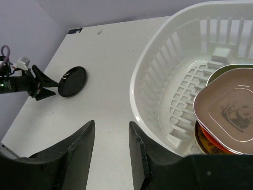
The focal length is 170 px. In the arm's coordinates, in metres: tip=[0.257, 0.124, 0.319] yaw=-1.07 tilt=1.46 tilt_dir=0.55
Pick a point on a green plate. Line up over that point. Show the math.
Green plate: pixel (227, 68)
Where the gripper would land: (177, 176)
Offset right in the picture ≈ 0.154 m
Offset up in the picture ≈ 0.186 m
Picture right, in the arm's axes = (cos(yaw), sin(yaw)) = (cos(-1.07), sin(-1.07)) = (0.480, -0.877)
Picture up, in the arm's axes = (-sin(yaw), cos(yaw)) = (0.877, 0.480)
Move = offset right · picture right + offset up · picture up = 0.154 · (0.480, -0.877) + 0.186 · (0.877, 0.480) = (0.237, -0.046) m
New position = tip + move = (0.257, 0.124) + (0.237, -0.046) = (0.494, 0.078) m
Length of the move = √(0.237² + (-0.046)²) = 0.241 m
Lined up already (within 0.02 m)? 0.241 ≥ 0.02, so no
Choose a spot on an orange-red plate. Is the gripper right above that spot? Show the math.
Orange-red plate: pixel (209, 138)
Where the gripper would land: (177, 176)
Offset right in the picture ≈ 0.083 m
Offset up in the picture ≈ 0.048 m
Picture right, in the arm's axes = (cos(yaw), sin(yaw)) = (cos(-1.07), sin(-1.07)) = (0.480, -0.877)
Picture up, in the arm's axes = (-sin(yaw), cos(yaw)) = (0.877, 0.480)
Move = offset right · picture right + offset up · picture up = 0.083 · (0.480, -0.877) + 0.048 · (0.877, 0.480) = (0.082, -0.050) m
New position = tip + move = (0.257, 0.124) + (0.082, -0.050) = (0.339, 0.074) m
Length of the move = √(0.082² + (-0.050)²) = 0.096 m
Lined up (within 0.02 m)? 0.096 ≥ 0.02, so no
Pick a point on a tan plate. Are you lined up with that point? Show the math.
Tan plate: pixel (230, 111)
Where the gripper would land: (177, 176)
Offset right in the picture ≈ 0.131 m
Offset up in the picture ≈ 0.092 m
Picture right, in the arm's axes = (cos(yaw), sin(yaw)) = (cos(-1.07), sin(-1.07)) = (0.480, -0.877)
Picture up, in the arm's axes = (-sin(yaw), cos(yaw)) = (0.877, 0.480)
Move = offset right · picture right + offset up · picture up = 0.131 · (0.480, -0.877) + 0.092 · (0.877, 0.480) = (0.144, -0.071) m
New position = tip + move = (0.257, 0.124) + (0.144, -0.071) = (0.401, 0.053) m
Length of the move = √(0.144² + (-0.071)²) = 0.161 m
Lined up (within 0.02 m)? 0.161 ≥ 0.02, so no
